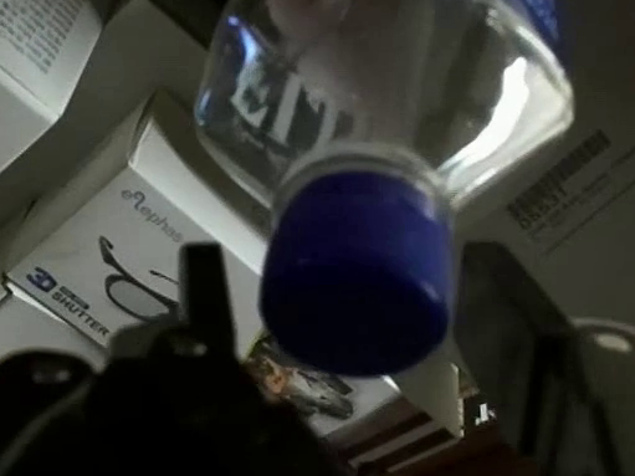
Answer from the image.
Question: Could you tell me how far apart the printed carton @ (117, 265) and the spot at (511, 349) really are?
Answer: About 197 mm apart.

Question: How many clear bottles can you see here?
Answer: There is one clear bottle.

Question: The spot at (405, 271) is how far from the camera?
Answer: I'd say 141 mm.

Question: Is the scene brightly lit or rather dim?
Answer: Rather dim, with dark shadows

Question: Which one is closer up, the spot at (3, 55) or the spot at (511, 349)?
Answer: That's the spot at (511, 349).

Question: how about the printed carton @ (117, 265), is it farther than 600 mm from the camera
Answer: No

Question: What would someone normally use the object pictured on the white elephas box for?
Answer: Those are 3D shutter glasses, normally worn to watch 3D films or images.

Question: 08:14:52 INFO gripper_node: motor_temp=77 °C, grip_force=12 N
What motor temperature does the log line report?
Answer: 77 °C

